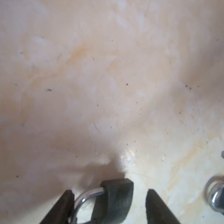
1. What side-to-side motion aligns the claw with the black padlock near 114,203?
4 millimeters right.
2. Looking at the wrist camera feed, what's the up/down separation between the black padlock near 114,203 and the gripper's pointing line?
5 millimeters down.
